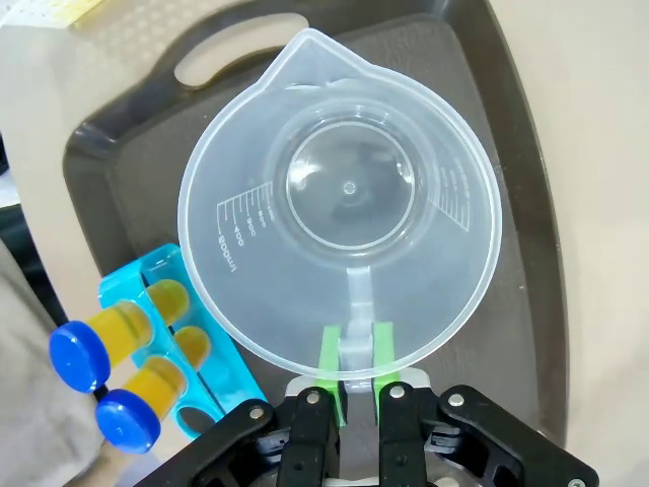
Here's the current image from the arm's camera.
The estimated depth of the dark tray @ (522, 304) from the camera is 23cm.
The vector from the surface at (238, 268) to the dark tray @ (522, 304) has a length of 20cm.
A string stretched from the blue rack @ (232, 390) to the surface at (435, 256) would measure 17cm.
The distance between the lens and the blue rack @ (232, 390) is 24cm.
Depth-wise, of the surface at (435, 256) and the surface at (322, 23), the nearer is the surface at (435, 256).
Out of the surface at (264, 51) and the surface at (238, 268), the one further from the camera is the surface at (264, 51).
